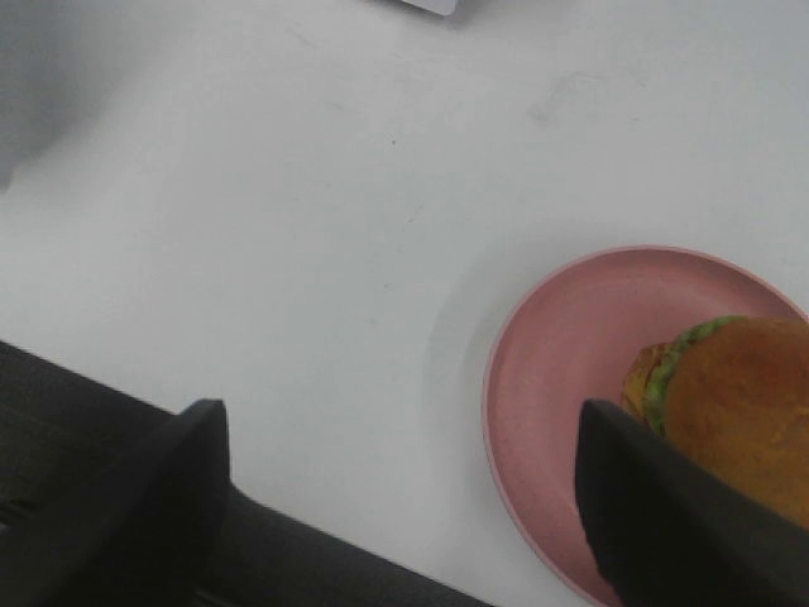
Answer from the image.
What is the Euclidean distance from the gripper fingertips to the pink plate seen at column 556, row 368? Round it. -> 26 cm
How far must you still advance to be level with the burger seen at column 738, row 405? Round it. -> 13 cm
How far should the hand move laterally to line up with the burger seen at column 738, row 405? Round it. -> 14 cm to the right
